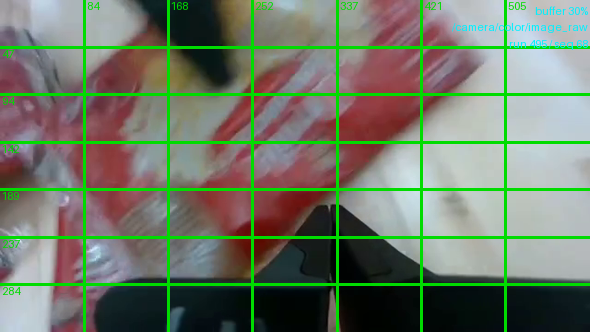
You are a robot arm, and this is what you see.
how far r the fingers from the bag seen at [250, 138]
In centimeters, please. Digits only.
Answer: 5.3
